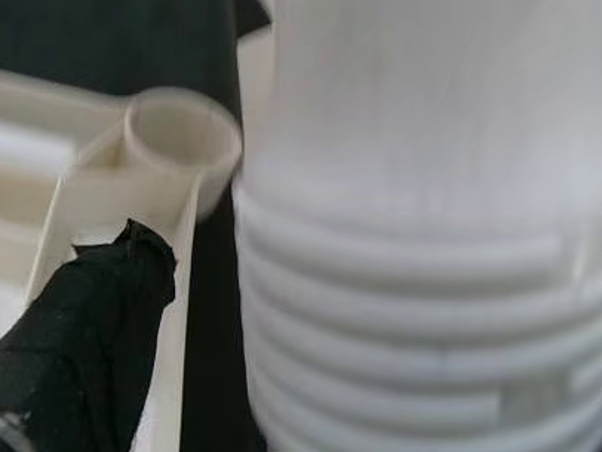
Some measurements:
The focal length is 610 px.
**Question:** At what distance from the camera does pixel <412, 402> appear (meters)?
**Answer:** I'd say 0.061 meters.

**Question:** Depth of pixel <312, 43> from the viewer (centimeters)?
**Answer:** About 5.9 centimeters from the camera.

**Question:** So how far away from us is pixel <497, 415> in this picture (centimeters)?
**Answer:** Close to 6.2 centimeters.

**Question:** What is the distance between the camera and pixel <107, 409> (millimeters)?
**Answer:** Roughly 74 millimeters.

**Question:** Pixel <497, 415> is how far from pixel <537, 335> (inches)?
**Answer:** Around 0.4 inches.

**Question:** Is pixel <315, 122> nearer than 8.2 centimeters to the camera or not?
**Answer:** yep

